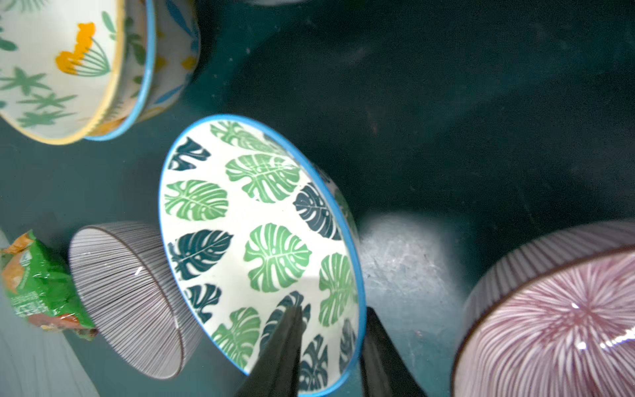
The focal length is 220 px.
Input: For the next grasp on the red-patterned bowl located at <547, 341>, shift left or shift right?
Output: Right.
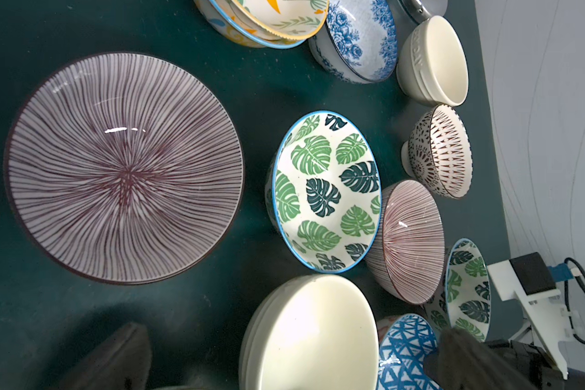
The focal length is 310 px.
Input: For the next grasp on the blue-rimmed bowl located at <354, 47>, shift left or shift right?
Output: Right.
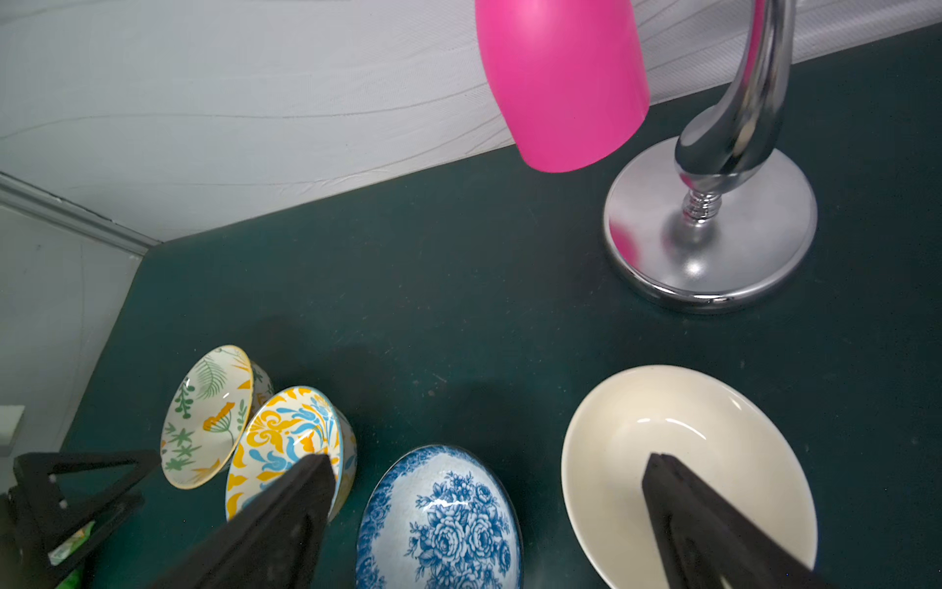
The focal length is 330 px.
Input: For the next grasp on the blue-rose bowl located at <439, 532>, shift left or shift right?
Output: Left.
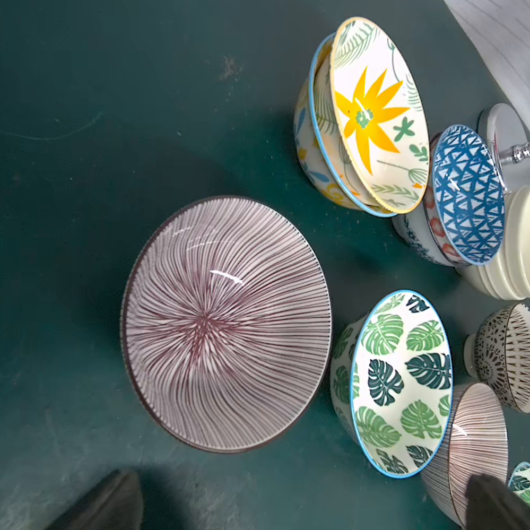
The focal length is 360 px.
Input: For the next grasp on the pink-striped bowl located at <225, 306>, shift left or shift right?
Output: Left.
